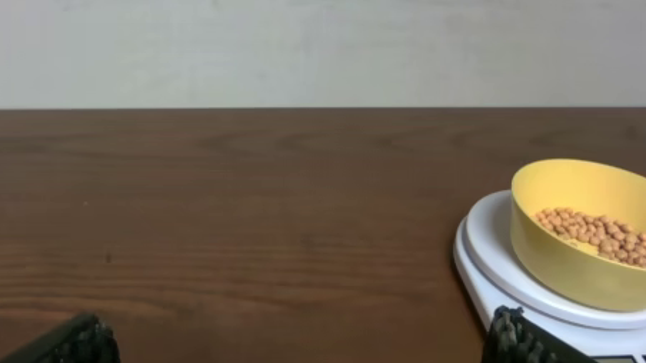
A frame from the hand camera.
Measured left/right from the fingertips, the scale seen at (515, 283) sits fourteen centimetres right.
The remaining forward travel before the fingers are even with the bowl seen at (616, 230) is twenty-one centimetres.
The horizontal offset in the image from the tool tip to the bowl seen at (616, 230) is twenty-two centimetres right.
The approach-axis offset between the TCP and the scale seen at (515, 283) is seventeen centimetres.
